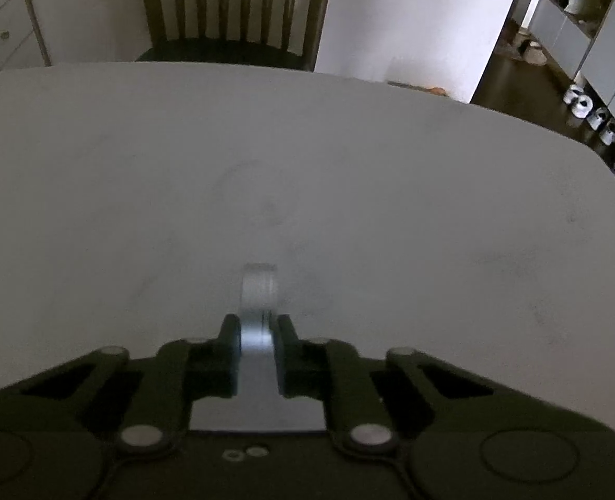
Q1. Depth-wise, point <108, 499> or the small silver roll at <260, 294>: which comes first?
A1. point <108, 499>

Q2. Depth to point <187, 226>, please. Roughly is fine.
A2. 199 millimetres

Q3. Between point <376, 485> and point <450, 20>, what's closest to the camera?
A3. point <376, 485>

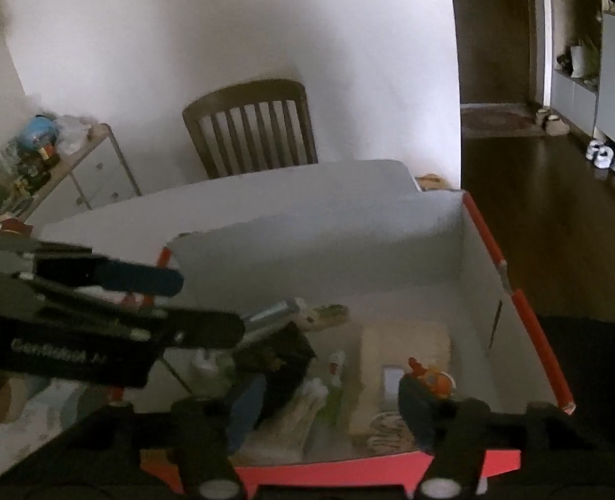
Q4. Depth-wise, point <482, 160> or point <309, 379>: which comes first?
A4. point <309, 379>

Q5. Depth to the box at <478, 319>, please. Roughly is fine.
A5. 298 millimetres

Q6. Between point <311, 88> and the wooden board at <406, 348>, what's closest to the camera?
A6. the wooden board at <406, 348>

